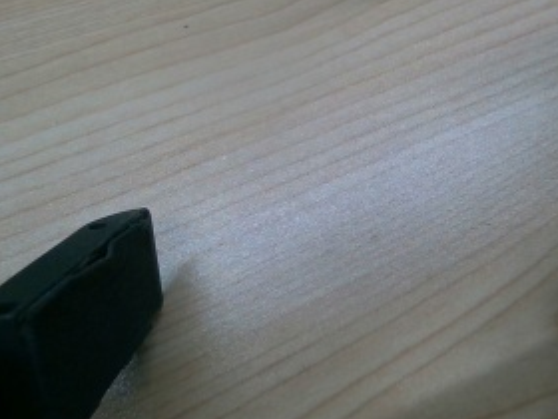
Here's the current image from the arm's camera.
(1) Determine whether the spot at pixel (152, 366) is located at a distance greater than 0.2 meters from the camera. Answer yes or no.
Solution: No
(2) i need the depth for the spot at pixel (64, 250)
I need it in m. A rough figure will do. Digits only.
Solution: 0.07
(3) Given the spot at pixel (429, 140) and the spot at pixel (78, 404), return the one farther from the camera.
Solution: spot at pixel (429, 140)
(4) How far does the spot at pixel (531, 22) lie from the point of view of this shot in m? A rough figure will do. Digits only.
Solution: 0.13
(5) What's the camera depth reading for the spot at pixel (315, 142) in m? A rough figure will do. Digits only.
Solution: 0.11
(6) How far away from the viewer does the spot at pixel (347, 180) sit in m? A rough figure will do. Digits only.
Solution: 0.11
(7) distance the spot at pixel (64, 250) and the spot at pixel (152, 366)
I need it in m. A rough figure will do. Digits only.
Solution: 0.04
